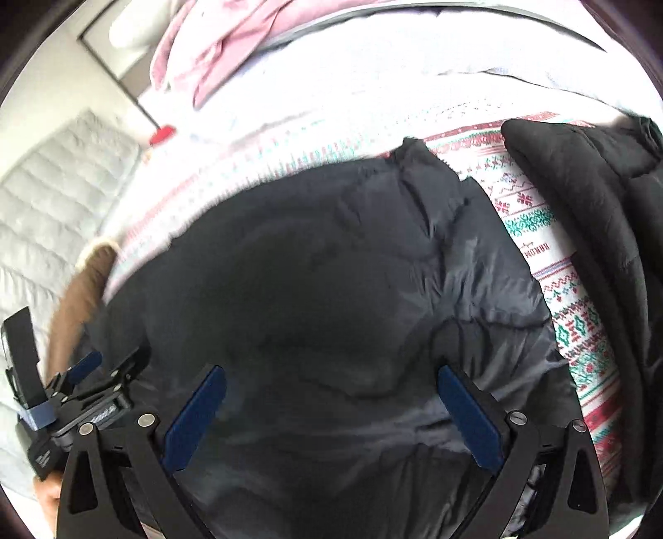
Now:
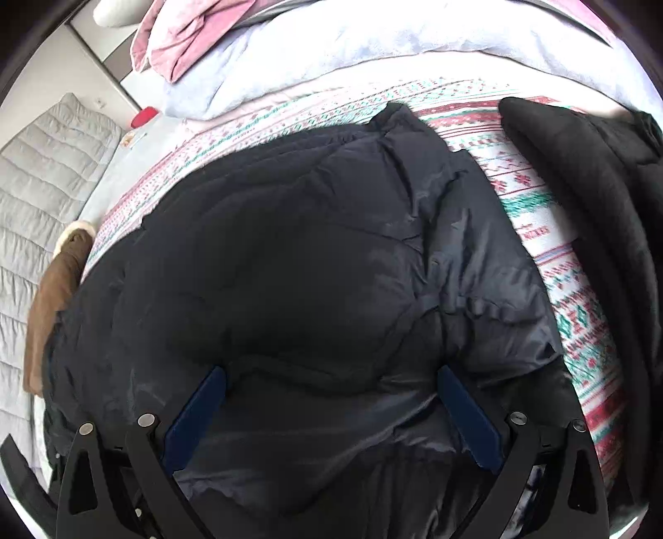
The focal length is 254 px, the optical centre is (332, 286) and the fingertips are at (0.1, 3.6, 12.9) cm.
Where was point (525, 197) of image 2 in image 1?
[527, 216]
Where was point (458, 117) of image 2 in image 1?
[465, 141]
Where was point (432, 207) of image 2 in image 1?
[446, 229]
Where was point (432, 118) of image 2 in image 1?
[442, 143]
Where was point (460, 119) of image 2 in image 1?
[468, 142]
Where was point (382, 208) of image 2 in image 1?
[402, 233]
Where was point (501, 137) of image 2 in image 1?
[505, 158]
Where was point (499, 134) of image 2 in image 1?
[504, 156]
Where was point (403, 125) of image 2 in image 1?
[418, 159]
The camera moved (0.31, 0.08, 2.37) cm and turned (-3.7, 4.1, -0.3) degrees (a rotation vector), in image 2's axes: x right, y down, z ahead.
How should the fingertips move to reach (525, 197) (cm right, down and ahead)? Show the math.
Match in image 1: (527, 216)
Lens distortion: large, but it has little effect on this depth
Without the rotation = (527, 216) rotated by (3.7, -4.1, 0.3) degrees = (503, 203)
Shift in x = 503 − 525 = -22 px
Pixels from centre = 503 − 332 = 171 px
Depth = (focal length × move right − pixels from centre × move ahead) / shift = (254 × 0.31 − 171 × 2.37) / (-22) = (78.74 − 405.27) / (-22) = -326.53 / (-22) = 14.8 cm
Right of the camera ≈ 15.2 cm
Down from the camera ≈ -7.1 cm
From the fingertips = (right, down, depth) − fingertips = (15.2, -7.1, 14.8) − (0.1, 3.6, 12.9) = (15.1, -10.7, 1.9) cm
Between the fingers? no
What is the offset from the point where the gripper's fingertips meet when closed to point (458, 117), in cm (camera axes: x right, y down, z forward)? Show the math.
Match in image 1: (465, 141)
Lens distortion: large, but it has little effect on this depth
Without the rotation = (465, 141) rotated by (3.7, -4.1, 0.3) degrees = (448, 125)
Shift in x = 448 − 458 = -10 px
Pixels from centre = 448 − 332 = 116 px
Depth = (focal length × move right − pixels from centre × move ahead) / shift = (254 × 0.31 − 116 × 2.37) / (-10) = (78.74 − 274.92) / (-10) = -196.18 / (-10) = 19.6 cm
Right of the camera ≈ 13.1 cm
Down from the camera ≈ -17.6 cm
From the fingertips = (right, down, depth) − fingertips = (13.1, -17.6, 19.6) − (0.1, 3.6, 12.9) = (13.0, -21.2, 6.7) cm
Between the fingers? no
